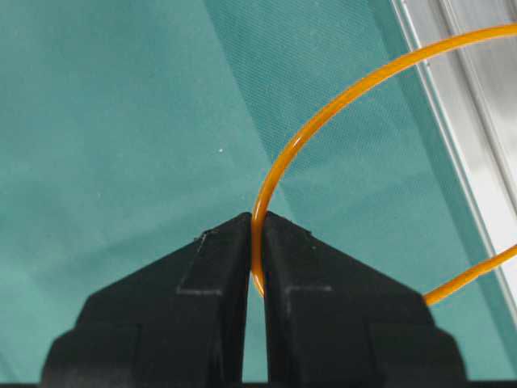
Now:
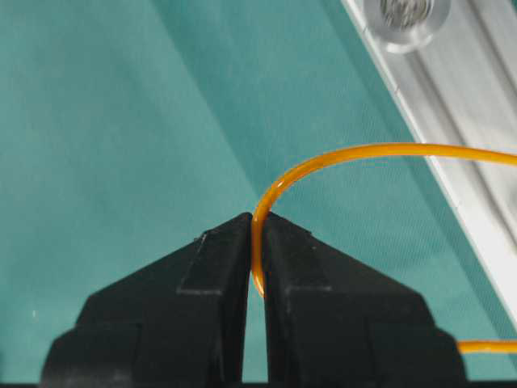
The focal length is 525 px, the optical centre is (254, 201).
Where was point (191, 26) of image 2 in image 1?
out of view
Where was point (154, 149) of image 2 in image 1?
out of view
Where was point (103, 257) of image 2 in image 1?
[52, 100]
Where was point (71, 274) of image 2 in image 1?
[15, 118]
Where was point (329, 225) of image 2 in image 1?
[296, 78]
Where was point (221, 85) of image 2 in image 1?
out of view
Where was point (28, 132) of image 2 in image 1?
out of view
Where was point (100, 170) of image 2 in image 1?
out of view
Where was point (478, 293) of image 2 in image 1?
[440, 162]
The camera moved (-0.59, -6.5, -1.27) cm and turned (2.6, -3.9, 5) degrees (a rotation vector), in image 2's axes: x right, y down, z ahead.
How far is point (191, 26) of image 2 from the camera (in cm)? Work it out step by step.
In image 1: out of view, so can't triangulate
Estimated depth ≈ 25.9 cm
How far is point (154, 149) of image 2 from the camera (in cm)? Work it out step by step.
In image 1: out of view, so can't triangulate
Estimated depth ≈ 28.1 cm
